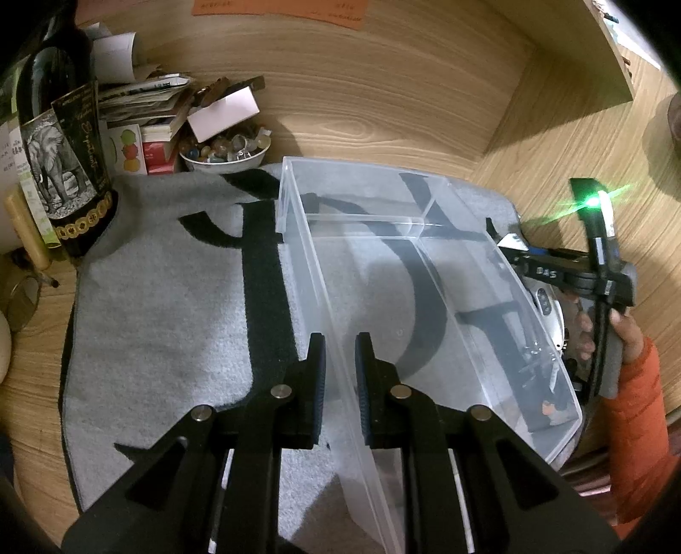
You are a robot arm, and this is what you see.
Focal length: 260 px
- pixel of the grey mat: (170, 307)
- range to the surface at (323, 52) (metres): 0.237
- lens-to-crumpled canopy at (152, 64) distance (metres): No crumpled canopy visible.
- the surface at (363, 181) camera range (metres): 0.215
